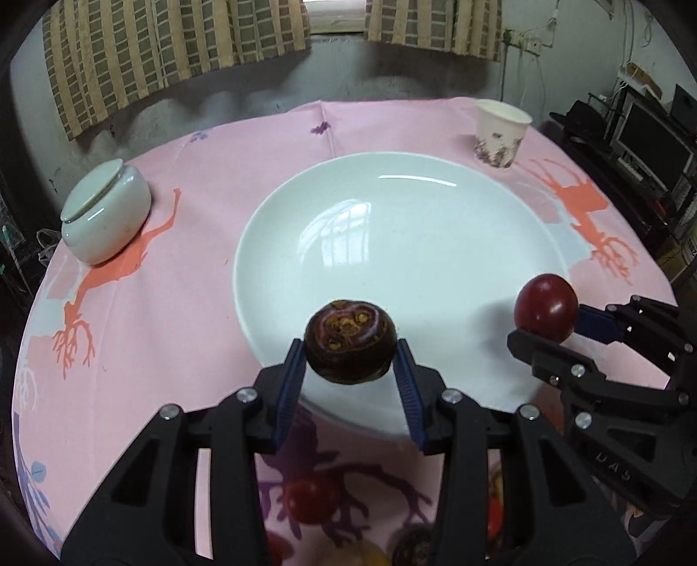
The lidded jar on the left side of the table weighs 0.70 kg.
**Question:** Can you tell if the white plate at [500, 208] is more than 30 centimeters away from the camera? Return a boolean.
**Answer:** False

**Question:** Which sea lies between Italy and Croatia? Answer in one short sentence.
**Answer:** The Adriatic Sea lies between Italy and Croatia.

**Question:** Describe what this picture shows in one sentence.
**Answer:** Black grippers hold a dark round object and a shiny dark-red one near a large round dish on a patterned tablecloth, with a lidded jar and a paper cup further back.

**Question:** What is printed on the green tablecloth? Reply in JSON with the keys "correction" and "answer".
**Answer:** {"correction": "The tablecloth is pink, not green.", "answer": "Branching, coral-like shapes in orange and purple"}

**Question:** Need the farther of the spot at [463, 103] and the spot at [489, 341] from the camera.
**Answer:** The spot at [463, 103].

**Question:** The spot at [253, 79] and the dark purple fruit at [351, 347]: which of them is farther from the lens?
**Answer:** The spot at [253, 79].

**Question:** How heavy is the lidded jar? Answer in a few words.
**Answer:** 0.70 kg

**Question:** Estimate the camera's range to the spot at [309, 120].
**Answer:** 35.8 centimeters.

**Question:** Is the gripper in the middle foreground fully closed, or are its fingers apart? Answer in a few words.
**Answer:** Apart, holding a dark round object

